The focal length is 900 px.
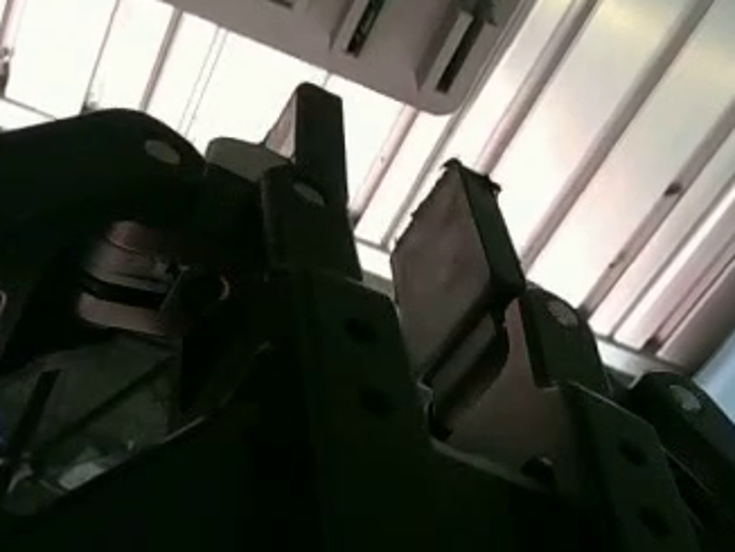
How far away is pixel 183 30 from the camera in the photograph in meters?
0.34

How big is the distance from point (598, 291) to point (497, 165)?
0.09 metres

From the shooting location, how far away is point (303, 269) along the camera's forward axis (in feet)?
0.32

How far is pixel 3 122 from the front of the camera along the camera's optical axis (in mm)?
367

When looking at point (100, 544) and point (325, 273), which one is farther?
point (325, 273)

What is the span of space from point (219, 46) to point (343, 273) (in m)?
0.26

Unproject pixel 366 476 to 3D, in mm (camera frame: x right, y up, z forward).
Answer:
(0, -17, 76)

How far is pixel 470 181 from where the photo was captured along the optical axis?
0.507 ft

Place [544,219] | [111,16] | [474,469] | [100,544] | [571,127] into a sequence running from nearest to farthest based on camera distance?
[100,544] < [474,469] < [111,16] < [571,127] < [544,219]

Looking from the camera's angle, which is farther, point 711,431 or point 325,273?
point 711,431

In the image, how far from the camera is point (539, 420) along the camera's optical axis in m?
0.11

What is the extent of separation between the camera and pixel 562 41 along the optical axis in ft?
1.14

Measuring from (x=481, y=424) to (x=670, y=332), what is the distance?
33.7cm

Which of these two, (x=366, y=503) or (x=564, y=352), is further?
(x=564, y=352)

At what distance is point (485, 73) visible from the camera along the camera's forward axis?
356 mm

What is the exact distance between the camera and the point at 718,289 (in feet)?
1.36

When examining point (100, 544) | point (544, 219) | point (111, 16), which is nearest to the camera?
point (100, 544)

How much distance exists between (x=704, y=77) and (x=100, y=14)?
0.24m

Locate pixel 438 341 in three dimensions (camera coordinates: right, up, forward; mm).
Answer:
(11, -10, 137)

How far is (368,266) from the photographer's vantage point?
40.7 cm

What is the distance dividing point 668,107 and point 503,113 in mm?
66

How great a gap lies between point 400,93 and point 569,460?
0.881 feet

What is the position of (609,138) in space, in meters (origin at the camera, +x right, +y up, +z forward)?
(0.100, 0.057, 0.373)
